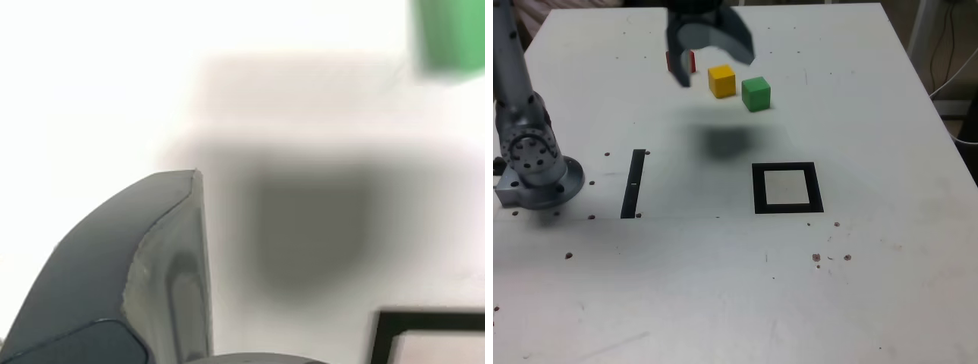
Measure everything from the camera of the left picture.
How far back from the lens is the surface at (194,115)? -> about 23.0 centimeters
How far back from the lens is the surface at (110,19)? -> about 21.2 centimeters
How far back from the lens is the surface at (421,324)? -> about 27.9 centimeters
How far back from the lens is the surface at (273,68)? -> about 22.3 centimeters
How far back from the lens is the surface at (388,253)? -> about 26.1 centimeters
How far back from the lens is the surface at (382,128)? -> about 23.5 centimeters
